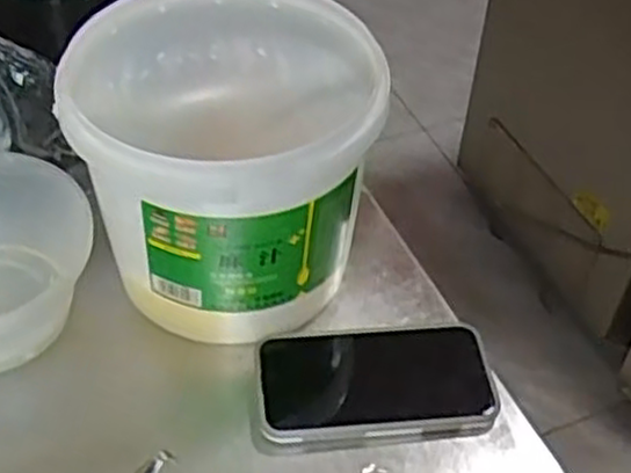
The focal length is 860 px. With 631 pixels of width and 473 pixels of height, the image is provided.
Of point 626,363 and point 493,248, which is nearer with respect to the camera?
point 626,363

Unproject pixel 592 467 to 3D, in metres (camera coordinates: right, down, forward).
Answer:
(0.468, 0.391, 1.479)

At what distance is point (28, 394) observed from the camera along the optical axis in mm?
616

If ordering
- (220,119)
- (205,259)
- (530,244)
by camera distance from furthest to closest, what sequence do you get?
(530,244) > (220,119) > (205,259)

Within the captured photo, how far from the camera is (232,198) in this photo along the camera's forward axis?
516 mm

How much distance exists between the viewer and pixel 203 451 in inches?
23.46

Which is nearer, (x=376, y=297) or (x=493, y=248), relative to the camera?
(x=376, y=297)

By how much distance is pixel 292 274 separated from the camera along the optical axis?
0.60 m

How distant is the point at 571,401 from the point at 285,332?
1097mm

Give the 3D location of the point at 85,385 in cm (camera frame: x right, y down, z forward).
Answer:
(-16.7, 10.8, 62.6)

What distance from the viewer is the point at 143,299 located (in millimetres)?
651

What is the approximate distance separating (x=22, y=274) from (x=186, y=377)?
0.16 meters

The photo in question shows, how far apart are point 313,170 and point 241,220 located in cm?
5.4

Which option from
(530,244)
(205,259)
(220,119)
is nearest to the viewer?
(205,259)

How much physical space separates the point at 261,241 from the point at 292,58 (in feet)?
0.66

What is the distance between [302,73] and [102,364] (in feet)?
0.91

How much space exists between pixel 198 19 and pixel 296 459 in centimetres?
34.0

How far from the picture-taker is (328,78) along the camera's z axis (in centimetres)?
67.8

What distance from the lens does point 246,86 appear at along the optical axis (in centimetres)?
70.9

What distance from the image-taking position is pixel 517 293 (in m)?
1.76

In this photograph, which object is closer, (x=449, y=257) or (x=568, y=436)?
(x=568, y=436)

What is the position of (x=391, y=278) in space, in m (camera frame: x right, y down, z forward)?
(0.061, 0.034, 0.695)

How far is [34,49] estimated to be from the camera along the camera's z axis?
2.375 feet
